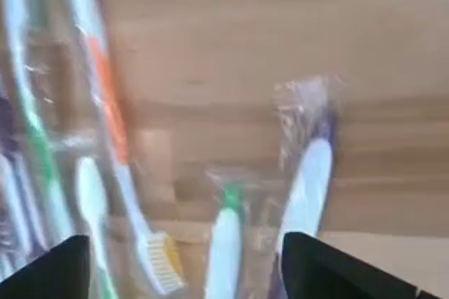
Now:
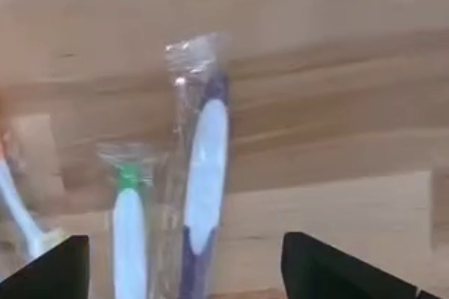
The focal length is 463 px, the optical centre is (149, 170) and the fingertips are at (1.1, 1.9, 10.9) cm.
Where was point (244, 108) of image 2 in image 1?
[356, 150]
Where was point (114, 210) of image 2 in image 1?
[214, 224]
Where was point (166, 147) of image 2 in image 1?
[267, 176]
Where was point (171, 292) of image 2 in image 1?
out of view
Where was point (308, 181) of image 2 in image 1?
[414, 232]
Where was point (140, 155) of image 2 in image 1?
[243, 180]
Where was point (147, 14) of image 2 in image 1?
[267, 53]
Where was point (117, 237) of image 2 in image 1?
[213, 249]
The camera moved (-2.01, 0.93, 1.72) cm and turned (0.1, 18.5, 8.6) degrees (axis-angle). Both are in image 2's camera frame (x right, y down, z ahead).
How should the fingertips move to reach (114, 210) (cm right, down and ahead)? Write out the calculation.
Same point in image 1: (214, 224)
Lens distortion: small
Corrected for the turn = (214, 224) rotated by (-0.1, -18.5, -8.6) degrees = (71, 226)
Shift in x = 71 - 114 = -43 px
Pixels from centre = 71 - 149 = -78 px
Depth = (focal length * move right - pixels from centre * move ahead) / shift = (463 * (-2.01) - (-78) * 1.72) / (-43) = (-930.63 - (-134.16)) / (-43) = -796.47 / (-43) = 18.5 cm
Right of the camera = (x - centre x) * depth / focal length = (114 - 149) * 18.5 / 463 = -1.4 cm
Down from the camera = (y - centre y) * depth / focal length = (210 - 170) * 18.5 / 463 = 1.6 cm
Offset = (right, down, depth) - fingertips = (-1.4, 1.6, 18.5) - (1.1, 1.9, 10.9) = (-2.5, -0.3, 7.6) cm
Between the fingers? no
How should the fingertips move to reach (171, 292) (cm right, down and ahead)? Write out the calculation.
Same point in image 1: out of view, so can't triangulate
Estimated depth ~ 19.6 cm
Right of the camera = (x - centre x) * depth / focal length = (171 - 149) * 19.6 / 463 = 0.9 cm
Down from the camera = (y - centre y) * depth / focal length = (292 - 170) * 19.6 / 463 = 5.2 cm
Offset = (right, down, depth) - fingertips = (0.9, 5.2, 19.6) - (1.1, 1.9, 10.9) = (-0.2, 3.3, 8.7) cm
Between the fingers? no
